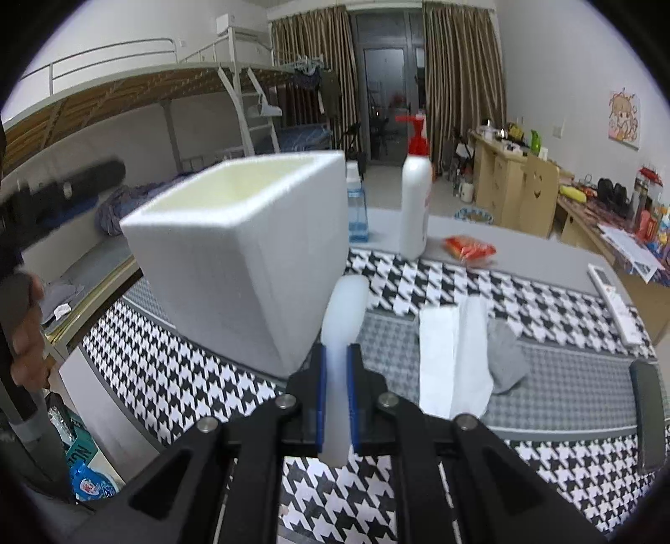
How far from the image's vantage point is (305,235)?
19.7 cm

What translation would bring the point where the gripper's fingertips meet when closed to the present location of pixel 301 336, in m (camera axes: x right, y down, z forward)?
(-0.032, 0.009, 0.093)

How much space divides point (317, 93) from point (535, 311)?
368.6 cm

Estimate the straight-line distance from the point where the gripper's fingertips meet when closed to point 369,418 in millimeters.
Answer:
60

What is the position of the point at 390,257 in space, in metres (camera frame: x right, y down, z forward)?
(0.081, -0.040, 0.371)

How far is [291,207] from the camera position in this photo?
169 millimetres

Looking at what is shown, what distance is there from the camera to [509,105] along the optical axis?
6.815 ft

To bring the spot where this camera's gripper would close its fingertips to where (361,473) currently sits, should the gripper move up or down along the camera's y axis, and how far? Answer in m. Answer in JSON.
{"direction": "down", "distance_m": 0.106}

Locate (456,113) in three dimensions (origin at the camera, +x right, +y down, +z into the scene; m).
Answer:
(1.642, -2.343, 2.624)

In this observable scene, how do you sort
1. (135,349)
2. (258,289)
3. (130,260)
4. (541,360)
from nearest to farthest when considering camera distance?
(258,289) → (541,360) → (135,349) → (130,260)

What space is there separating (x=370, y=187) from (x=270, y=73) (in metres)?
1.752

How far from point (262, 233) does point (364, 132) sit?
155.84 inches

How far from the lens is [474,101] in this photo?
239.2 cm

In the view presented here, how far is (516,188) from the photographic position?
1285 mm

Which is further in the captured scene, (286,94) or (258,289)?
(286,94)

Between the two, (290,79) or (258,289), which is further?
(290,79)

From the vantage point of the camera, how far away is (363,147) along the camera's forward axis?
3.504 meters

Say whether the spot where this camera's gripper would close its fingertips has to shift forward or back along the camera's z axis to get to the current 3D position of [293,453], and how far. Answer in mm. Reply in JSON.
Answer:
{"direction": "back", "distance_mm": 66}

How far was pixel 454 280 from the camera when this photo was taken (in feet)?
1.053

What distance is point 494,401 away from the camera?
0.608 feet

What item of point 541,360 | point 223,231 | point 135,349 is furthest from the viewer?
point 135,349

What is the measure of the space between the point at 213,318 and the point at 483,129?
10.187 ft

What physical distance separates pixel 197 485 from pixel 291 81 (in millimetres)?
3868

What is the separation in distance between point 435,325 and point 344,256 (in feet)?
0.453

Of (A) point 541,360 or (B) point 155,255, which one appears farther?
(A) point 541,360

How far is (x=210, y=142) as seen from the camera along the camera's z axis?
2.382 m

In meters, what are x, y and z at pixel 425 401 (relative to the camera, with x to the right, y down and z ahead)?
(0.076, 0.099, 0.195)
